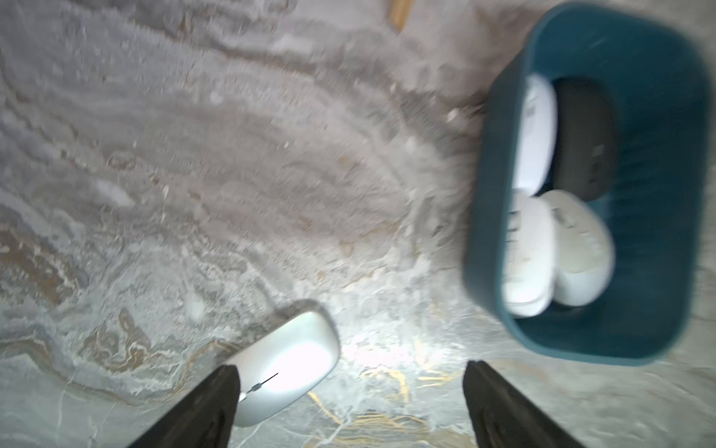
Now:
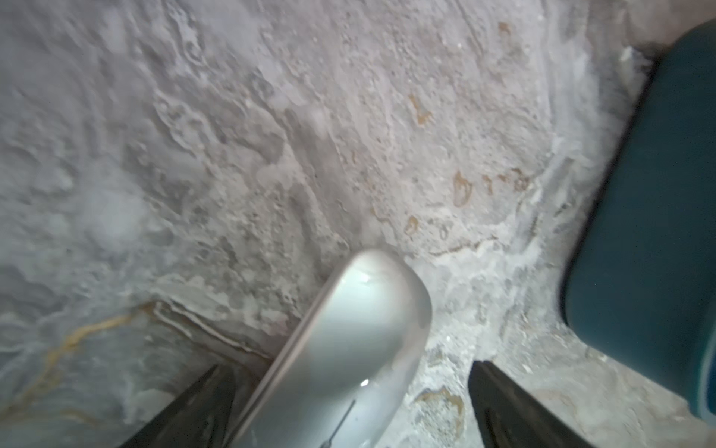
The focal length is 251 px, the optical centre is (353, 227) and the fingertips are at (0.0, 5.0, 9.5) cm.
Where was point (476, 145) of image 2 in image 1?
[348, 221]
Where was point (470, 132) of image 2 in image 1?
[341, 217]
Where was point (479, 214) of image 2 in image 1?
[365, 256]
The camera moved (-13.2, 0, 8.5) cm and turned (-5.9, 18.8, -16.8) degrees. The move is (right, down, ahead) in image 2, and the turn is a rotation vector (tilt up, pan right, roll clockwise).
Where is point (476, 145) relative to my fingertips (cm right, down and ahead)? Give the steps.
Match in image 1: (348, 221)
Lens distortion: small
Corrected for the turn = (348, 221) rotated by (5.9, -18.8, 16.8) degrees = (269, 180)
Disparity in x = 269 - 476 = -207 px
Pixels from centre = 269 - 353 = -84 px
Depth = (focal length × move right - pixels from centre × move ahead) / disparity = (251 × (-13.2) - (-84) × 8.5) / (-207) = (-3313.2 - (-714)) / (-207) = -2599.2 / (-207) = 12.6 cm
Right of the camera ≈ 6.2 cm
Down from the camera ≈ -3.8 cm
Offset = (right, down, depth) - fingertips = (6.2, -3.8, 12.6) - (0.0, 5.0, 9.5) = (6.2, -8.8, 3.1) cm
Between the fingers? no
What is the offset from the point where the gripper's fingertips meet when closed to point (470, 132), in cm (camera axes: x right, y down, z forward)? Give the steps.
Match in image 1: (341, 217)
Lens distortion: small
Corrected for the turn = (341, 217) rotated by (5.9, -18.8, 16.8) degrees = (262, 173)
Disparity in x = 262 - 470 = -208 px
Pixels from centre = 262 - 353 = -91 px
Depth = (focal length × move right - pixels from centre × move ahead) / disparity = (251 × (-13.2) - (-91) × 8.5) / (-208) = (-3313.2 - (-773.5)) / (-208) = -2539.7 / (-208) = 12.2 cm
Right of the camera ≈ 5.7 cm
Down from the camera ≈ -4.3 cm
Offset = (right, down, depth) - fingertips = (5.7, -4.3, 12.2) - (0.0, 5.0, 9.5) = (5.7, -9.3, 2.7) cm
Between the fingers? no
